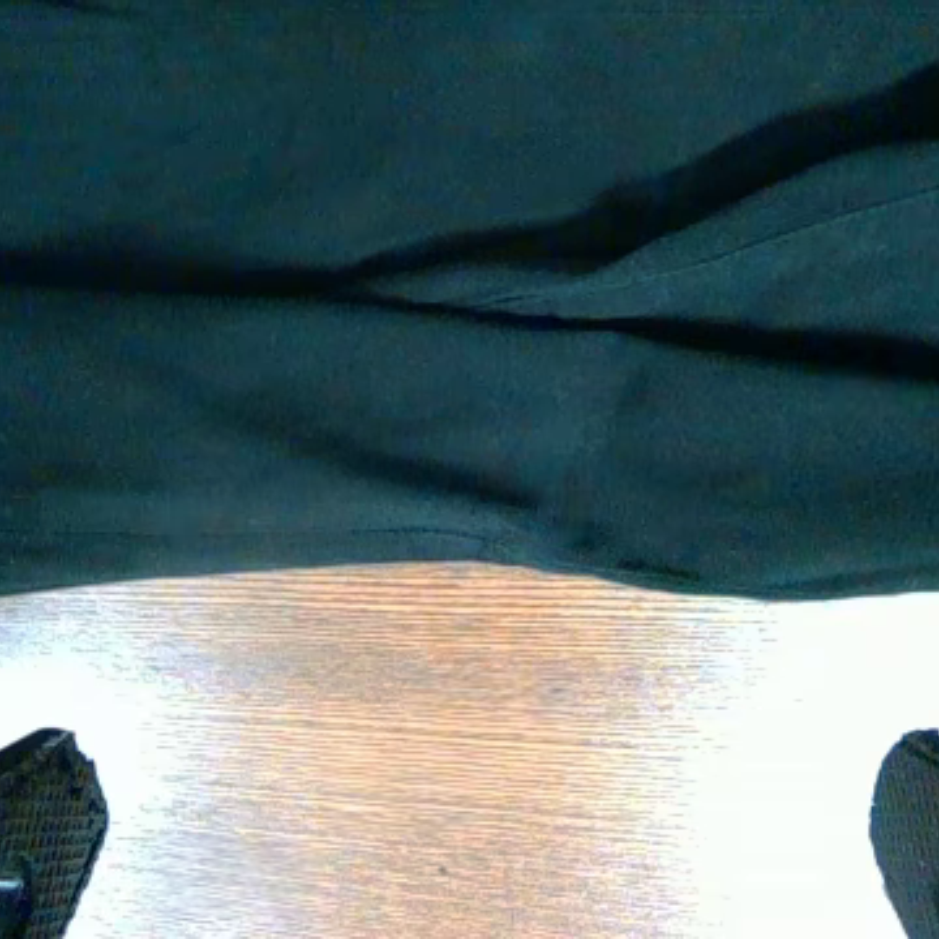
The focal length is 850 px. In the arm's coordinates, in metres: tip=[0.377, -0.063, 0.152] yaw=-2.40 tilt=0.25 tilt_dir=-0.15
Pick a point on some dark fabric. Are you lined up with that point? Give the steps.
Dark fabric: at (765, 298)
Where the gripper would land: (570, 474)
Gap right in the picture: about 0.049 m
Gap up in the picture: about 0.047 m
Picture right, in the arm's axes = (cos(yaw), sin(yaw)) = (cos(-2.40), sin(-2.40)) = (-0.737, -0.675)
Picture up, in the arm's axes = (-sin(yaw), cos(yaw)) = (0.675, -0.737)
Move = gap right * picture right + gap up * picture up = 0.049 * (-0.737, -0.675) + 0.047 * (0.675, -0.737) = (-0.004, -0.068) m
Goal = tip + move = (0.377, -0.063) + (-0.004, -0.068) = (0.373, -0.131) m
Length of the move = sqrt((-0.004)^2 + (-0.068)^2) = 0.068 m
Lined up (within 0.02 m)? 0.068 >= 0.02, so no
